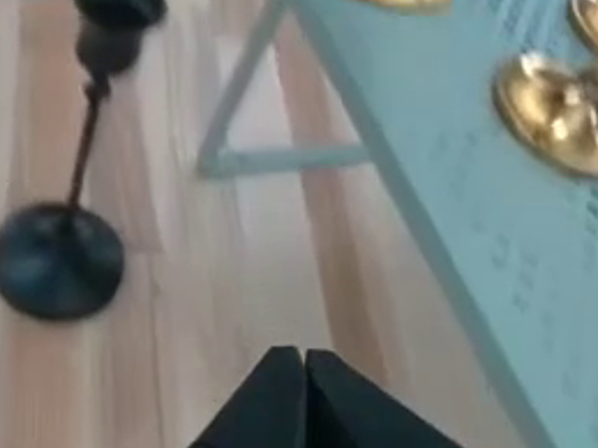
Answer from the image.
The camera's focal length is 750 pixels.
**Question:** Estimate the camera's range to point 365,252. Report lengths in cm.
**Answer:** The camera is 45.7 cm from point 365,252.

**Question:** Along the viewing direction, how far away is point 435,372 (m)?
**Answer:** 0.425 m from the camera.

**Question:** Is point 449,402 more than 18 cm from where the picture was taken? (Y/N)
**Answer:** Y.

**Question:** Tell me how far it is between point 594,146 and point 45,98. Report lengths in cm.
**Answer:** My estimate is 29.6 cm.

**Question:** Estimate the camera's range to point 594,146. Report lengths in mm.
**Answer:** Approximately 322 mm.

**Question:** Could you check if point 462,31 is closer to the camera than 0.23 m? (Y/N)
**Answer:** N.

